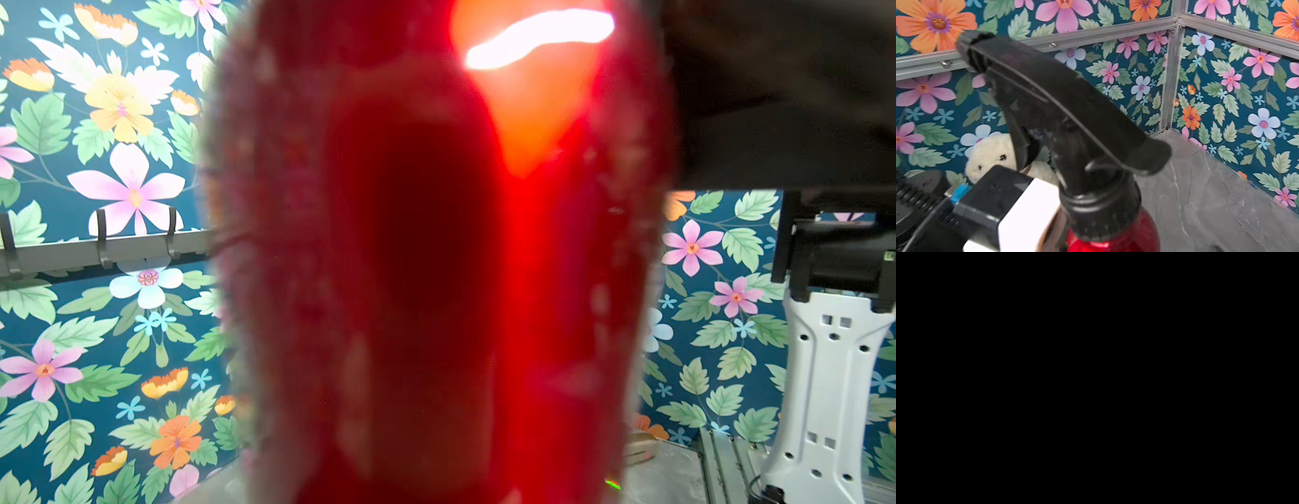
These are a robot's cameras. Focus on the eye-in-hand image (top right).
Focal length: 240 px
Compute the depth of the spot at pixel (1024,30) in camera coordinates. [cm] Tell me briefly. Along the camera's viewing axis, the spot at pixel (1024,30) is 55.2 cm out.
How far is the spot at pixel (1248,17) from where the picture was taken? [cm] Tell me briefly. In camera coordinates, the spot at pixel (1248,17) has a depth of 57.4 cm.
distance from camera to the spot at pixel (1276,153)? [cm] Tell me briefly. In this image, the depth of the spot at pixel (1276,153) is roughly 61.0 cm.
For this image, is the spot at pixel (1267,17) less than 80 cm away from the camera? yes
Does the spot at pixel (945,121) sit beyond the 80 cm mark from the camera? no
